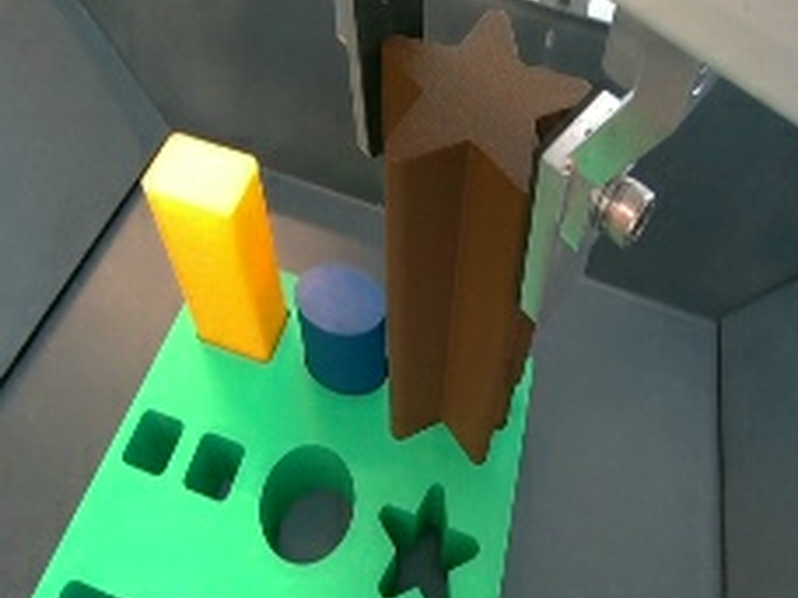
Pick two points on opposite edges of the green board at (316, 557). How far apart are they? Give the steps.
Real span ~ 22.8 cm
Opposite edges: (74, 523), (497, 584)
Span in pixels = sqrt((497 - 74)**2 + (584 - 523)**2) = 427 px
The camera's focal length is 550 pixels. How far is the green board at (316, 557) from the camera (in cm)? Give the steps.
Distance from the camera = focal length * real span / span in pixels = 550 * 22.8 / 427 = 29.4 cm
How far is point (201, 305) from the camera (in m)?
0.321
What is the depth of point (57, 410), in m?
0.370
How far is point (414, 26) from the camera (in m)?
0.162
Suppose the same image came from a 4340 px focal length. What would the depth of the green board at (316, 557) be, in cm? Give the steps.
Distance from the camera = focal length * real span / span in pixels = 4340 * 22.8 / 427 = 231.7 cm
